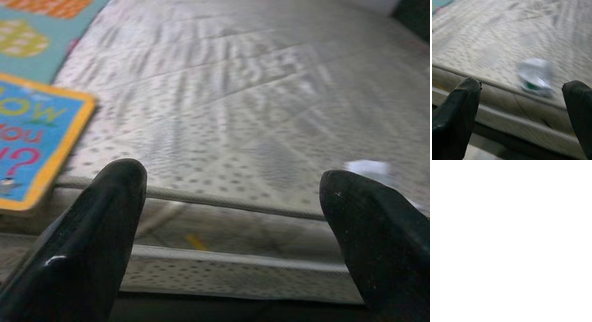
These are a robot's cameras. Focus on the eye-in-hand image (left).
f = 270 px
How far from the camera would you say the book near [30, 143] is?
28.1 cm
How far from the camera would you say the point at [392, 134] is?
52.1 cm
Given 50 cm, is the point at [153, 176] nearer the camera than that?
yes
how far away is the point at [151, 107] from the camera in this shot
38.8 cm
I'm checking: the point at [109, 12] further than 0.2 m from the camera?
yes
